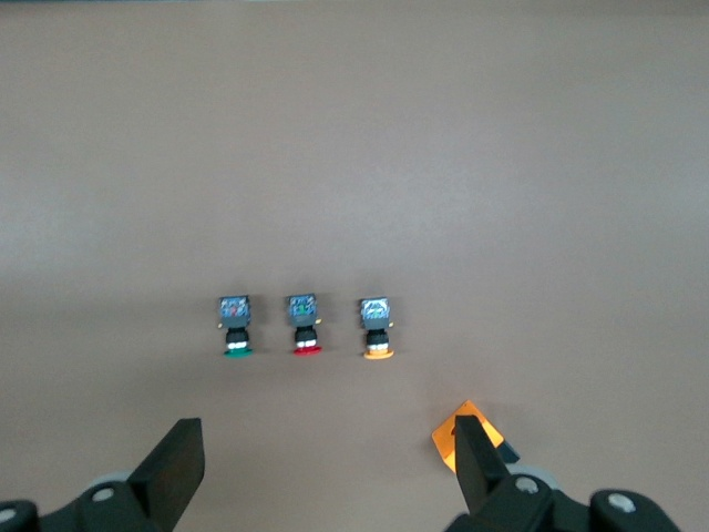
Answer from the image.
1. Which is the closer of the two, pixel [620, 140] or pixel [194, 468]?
Depth-wise, of pixel [620, 140] and pixel [194, 468], the nearer is pixel [194, 468].
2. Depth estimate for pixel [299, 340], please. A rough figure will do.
Pixel [299, 340] appears at a camera distance of 55 cm.
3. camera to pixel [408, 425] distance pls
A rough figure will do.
The camera is separated from pixel [408, 425] by 59 cm.
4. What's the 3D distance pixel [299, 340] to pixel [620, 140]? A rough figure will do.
From pixel [299, 340] to pixel [620, 140] it is 50 cm.
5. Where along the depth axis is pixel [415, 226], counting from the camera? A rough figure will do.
Along the camera's viewing axis, pixel [415, 226] is 57 cm out.
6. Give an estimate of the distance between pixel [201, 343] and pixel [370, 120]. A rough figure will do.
Pixel [370, 120] lies at a distance from pixel [201, 343] of about 37 cm.
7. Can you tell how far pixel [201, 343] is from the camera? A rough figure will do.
The distance between the lens and pixel [201, 343] is 57 cm.
